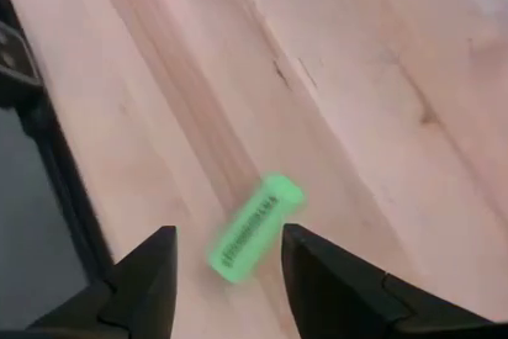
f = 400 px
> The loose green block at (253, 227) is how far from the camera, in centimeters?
20.2 centimeters
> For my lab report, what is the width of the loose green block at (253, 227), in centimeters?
2.3 centimeters
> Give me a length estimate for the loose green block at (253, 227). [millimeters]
60 millimeters
